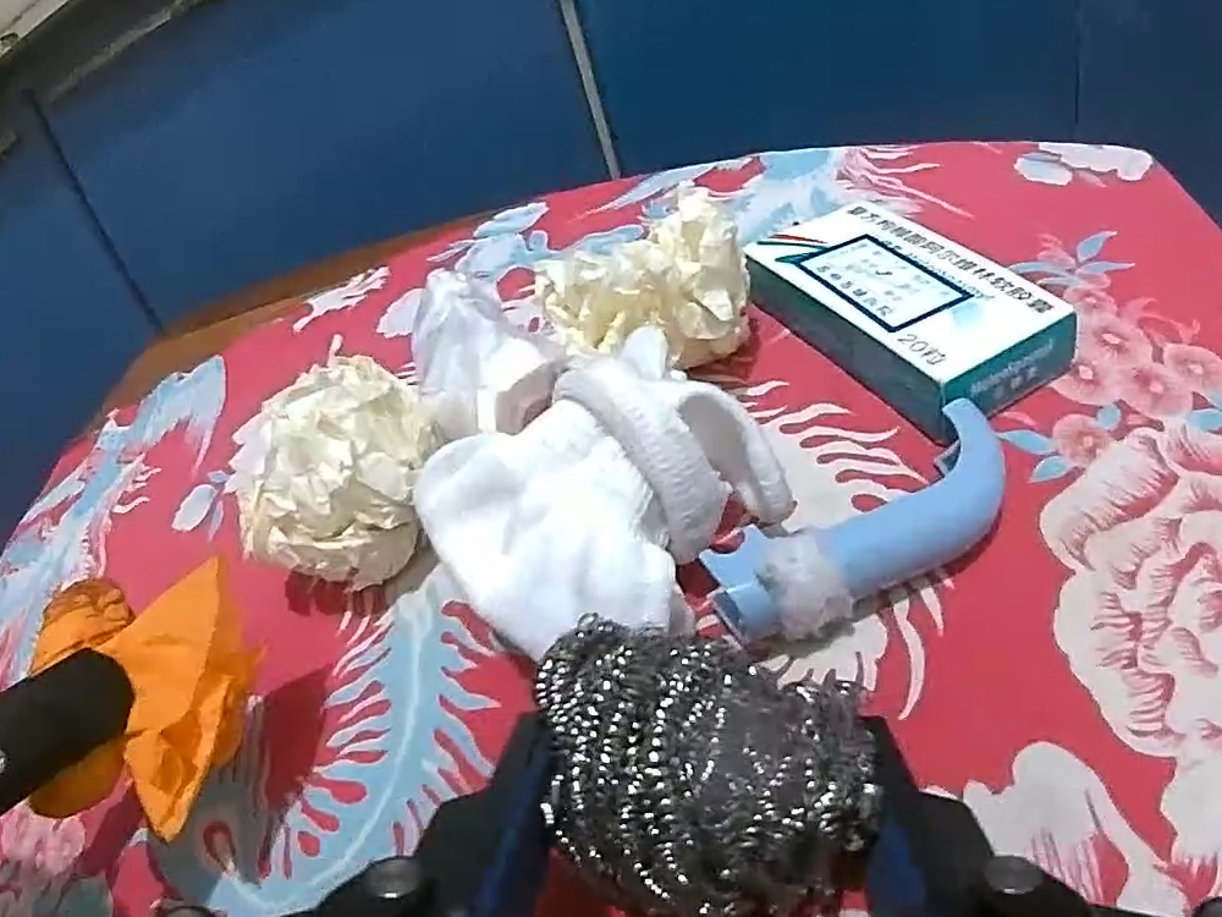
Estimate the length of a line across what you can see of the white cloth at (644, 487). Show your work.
Actual span ≈ 6.5 cm
Edge pixels: (467, 600), (752, 420)
Span in pixels = √((752 - 467)² + (600 - 420)²) = 337 px
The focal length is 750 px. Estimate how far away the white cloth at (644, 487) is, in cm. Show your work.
Distance = focal length · actual span / span in pixels = 750 · 6.5 / 337 = 14.5 cm
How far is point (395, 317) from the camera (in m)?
0.28
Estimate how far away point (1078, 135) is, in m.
0.61
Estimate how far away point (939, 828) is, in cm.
8.9
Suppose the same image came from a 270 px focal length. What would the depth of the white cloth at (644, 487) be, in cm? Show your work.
Distance = focal length · actual span / span in pixels = 270 · 6.5 / 337 = 5.2 cm
